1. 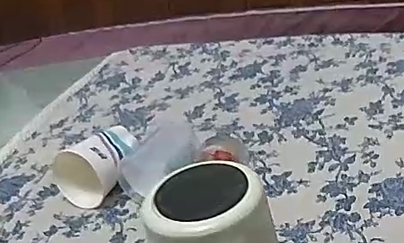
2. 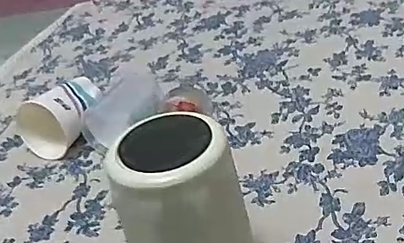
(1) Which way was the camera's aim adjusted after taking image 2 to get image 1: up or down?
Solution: up
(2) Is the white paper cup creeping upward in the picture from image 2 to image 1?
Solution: no
